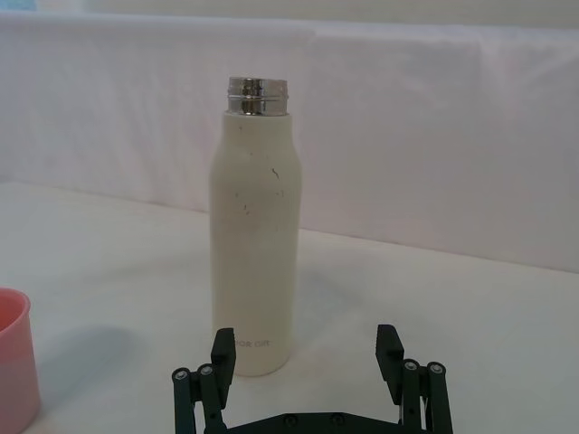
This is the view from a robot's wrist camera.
Of the surface at column 90, row 352 and the surface at column 89, row 285, the one nearer the lens is the surface at column 90, row 352.
From the viewpoint, the surface at column 80, row 124 is farther than the surface at column 430, row 316 by approximately 22.1 centimeters.
Looking through the camera, the surface at column 363, row 183 is about 51.6 centimeters away.
From the viewpoint of this photo, the surface at column 517, row 60 is 41.2 centimeters away.
From the lens, the surface at column 234, row 383 is about 27.9 centimeters away.
